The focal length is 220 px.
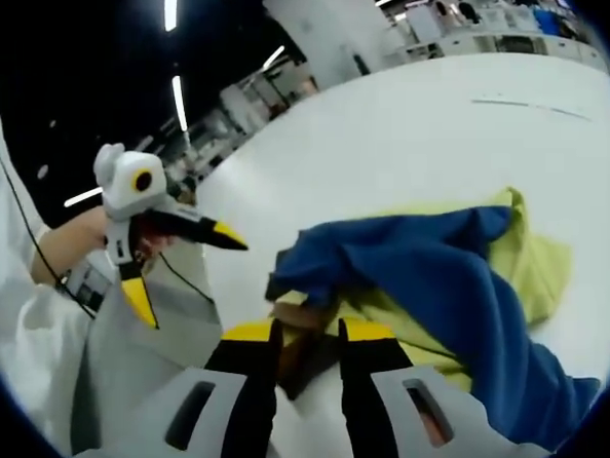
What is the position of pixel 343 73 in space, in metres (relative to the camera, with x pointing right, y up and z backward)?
(0.525, 2.128, -2.406)

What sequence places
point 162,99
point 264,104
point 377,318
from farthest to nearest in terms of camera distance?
1. point 264,104
2. point 162,99
3. point 377,318

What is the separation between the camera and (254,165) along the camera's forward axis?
0.81 metres

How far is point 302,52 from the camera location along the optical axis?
2.56 metres

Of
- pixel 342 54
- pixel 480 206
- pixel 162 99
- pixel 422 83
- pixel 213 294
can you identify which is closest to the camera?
pixel 480 206

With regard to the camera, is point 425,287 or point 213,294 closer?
point 425,287

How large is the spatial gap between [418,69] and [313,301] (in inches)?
38.11

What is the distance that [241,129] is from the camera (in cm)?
563.7

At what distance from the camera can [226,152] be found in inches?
215.02

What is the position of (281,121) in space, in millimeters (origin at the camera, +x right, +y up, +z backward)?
(-161, 740, -1375)

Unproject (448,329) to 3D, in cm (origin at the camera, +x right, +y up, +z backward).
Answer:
(6.8, -4.8, -8.0)

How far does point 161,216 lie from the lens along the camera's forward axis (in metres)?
0.22

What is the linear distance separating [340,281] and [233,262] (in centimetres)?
26.1

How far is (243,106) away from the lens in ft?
17.51

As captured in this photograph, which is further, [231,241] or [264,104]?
[264,104]

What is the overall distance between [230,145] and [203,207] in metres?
5.65

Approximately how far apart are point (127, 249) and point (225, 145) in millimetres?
6040

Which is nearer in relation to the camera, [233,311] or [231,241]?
[231,241]

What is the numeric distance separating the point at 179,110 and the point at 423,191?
6.51 m

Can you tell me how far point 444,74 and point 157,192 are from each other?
31.04 inches

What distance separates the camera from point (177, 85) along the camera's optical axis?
3.23m

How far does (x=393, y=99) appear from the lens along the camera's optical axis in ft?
1.63

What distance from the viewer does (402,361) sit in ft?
0.20
